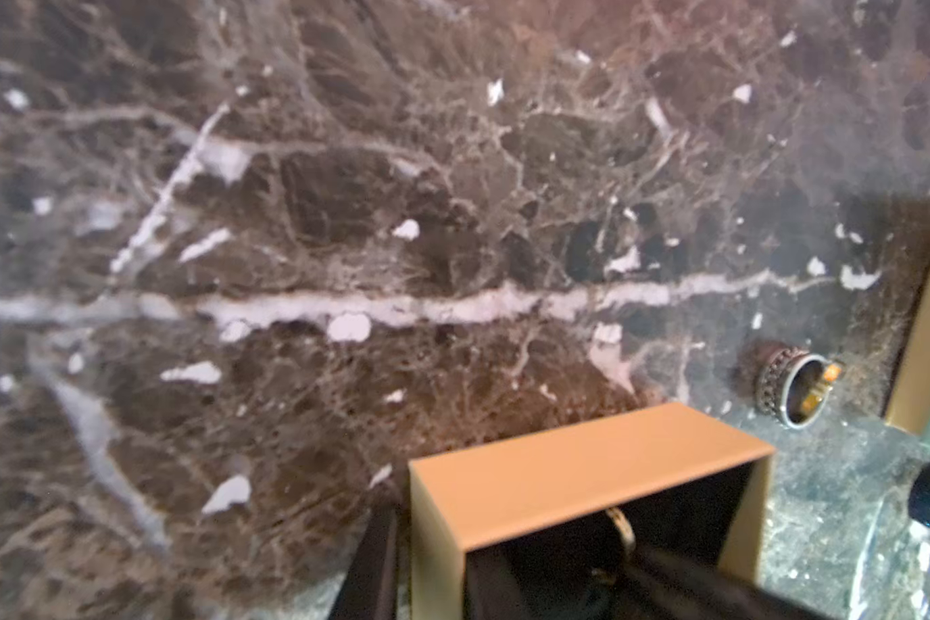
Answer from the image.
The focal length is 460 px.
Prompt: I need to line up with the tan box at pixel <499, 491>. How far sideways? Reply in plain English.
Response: To be in line with the tan box at pixel <499, 491>, the fingertips should slide 14 mm right.

